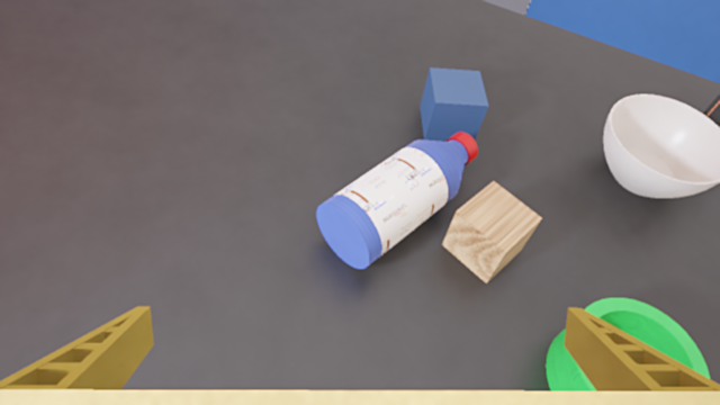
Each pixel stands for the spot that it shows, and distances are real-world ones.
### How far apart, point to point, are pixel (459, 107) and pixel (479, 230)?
14.7 cm.

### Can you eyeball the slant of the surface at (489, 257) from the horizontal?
90°.

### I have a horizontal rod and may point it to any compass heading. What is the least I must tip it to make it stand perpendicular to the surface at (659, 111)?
16°.

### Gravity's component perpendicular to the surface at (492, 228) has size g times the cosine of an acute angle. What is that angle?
0°.

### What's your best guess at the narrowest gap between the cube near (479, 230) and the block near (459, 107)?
9.4 cm.

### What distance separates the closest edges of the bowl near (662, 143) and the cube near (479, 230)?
12.2 cm.

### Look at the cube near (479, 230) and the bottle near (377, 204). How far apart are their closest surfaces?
1.9 cm.

